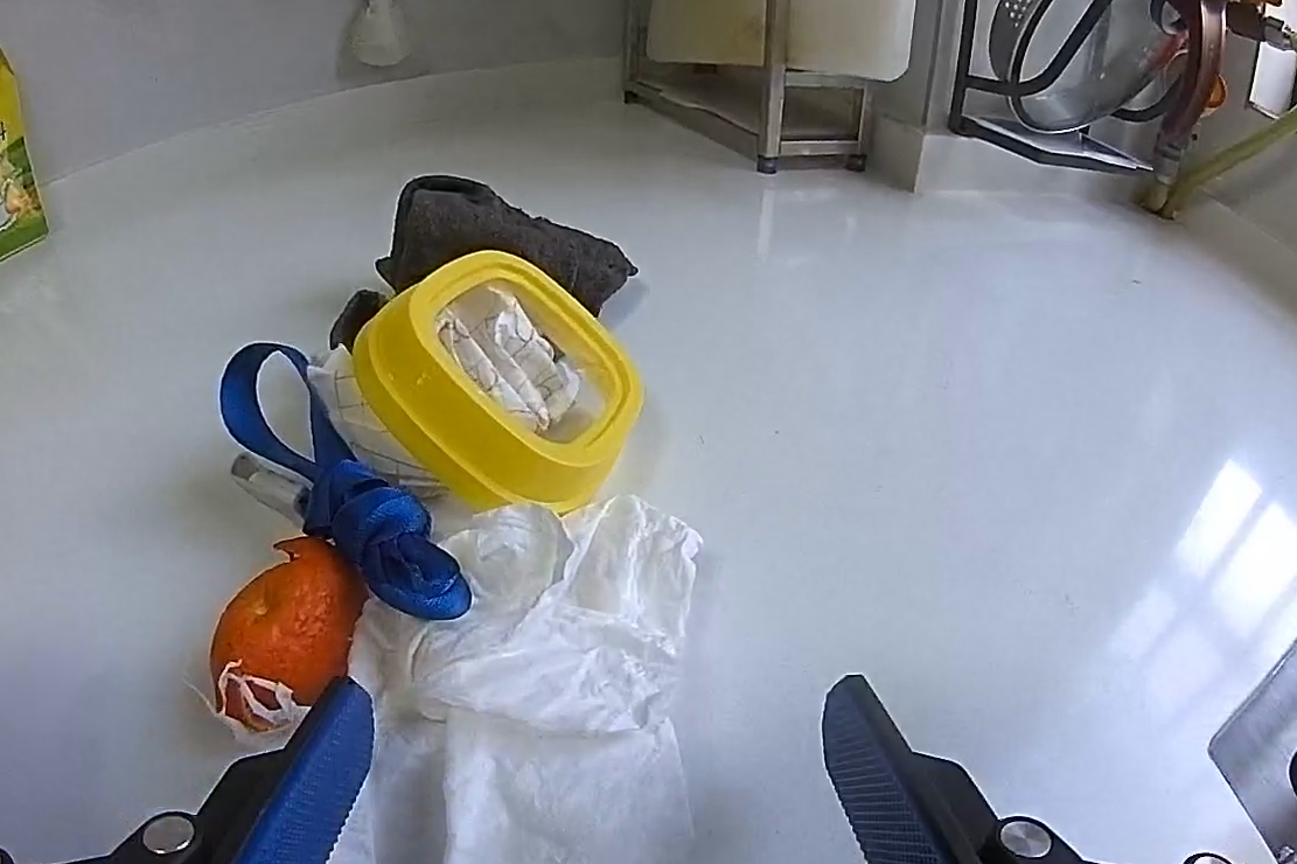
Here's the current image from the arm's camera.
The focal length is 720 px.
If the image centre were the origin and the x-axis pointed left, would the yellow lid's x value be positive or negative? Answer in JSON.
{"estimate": "positive"}
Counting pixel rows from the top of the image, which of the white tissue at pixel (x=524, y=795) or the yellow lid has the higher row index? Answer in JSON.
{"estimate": "the white tissue"}
